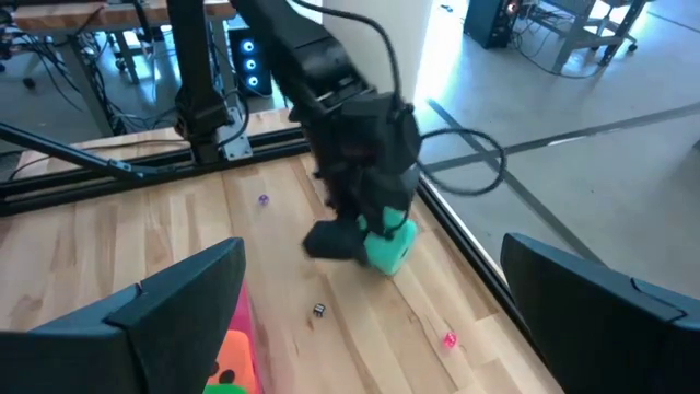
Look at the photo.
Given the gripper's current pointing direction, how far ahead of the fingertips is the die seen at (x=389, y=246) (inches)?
14.3
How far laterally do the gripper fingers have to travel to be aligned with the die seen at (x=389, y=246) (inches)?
2.0 to the right
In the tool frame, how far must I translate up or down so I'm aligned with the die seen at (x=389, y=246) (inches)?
7.8 down
